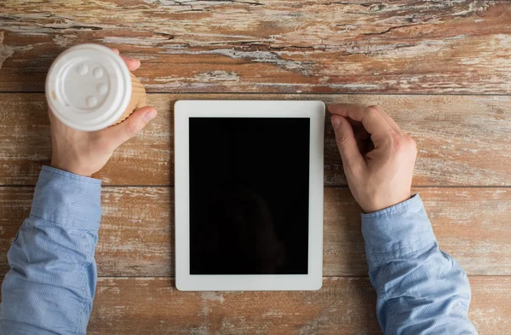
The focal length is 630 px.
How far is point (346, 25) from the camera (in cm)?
79.9
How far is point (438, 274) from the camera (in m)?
0.768
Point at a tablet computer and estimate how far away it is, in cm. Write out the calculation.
Location: (249, 194)
Endpoints: (247, 290), (250, 101)
Apparent span = √((250 - 247)² + (290 - 101)²) = 189 px
True span ≈ 24.1 cm
Depth = focal length · true span / apparent span = 630 · 24.1 / 189 = 80.3 cm
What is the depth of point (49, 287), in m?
0.733
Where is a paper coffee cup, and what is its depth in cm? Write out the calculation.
Location: (92, 88)
Endpoints: (46, 77), (146, 101)
Apparent span = √((146 - 46)² + (101 - 77)²) = 103 px
True span ≈ 10.8 cm
Depth = focal length · true span / apparent span = 630 · 10.8 / 103 = 66.1 cm
